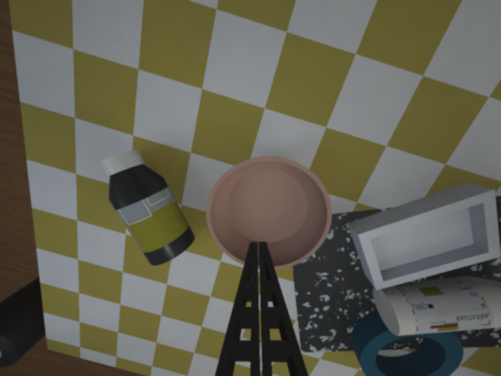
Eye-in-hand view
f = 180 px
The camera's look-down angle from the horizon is 72°.
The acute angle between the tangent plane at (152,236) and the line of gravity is 73°.
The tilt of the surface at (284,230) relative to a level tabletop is 0°.
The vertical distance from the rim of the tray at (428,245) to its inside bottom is 1.3 centimetres.
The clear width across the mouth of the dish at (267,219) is 10.4 centimetres.
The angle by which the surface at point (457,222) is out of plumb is 90°.
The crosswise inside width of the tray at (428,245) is 5.4 centimetres.
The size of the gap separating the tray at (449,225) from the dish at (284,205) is 3.2 centimetres.
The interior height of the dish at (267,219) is 2.4 centimetres.
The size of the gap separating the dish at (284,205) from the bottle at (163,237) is 2.4 centimetres.
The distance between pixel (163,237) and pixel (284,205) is 11.7 centimetres.
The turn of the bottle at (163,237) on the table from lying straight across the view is 69°.
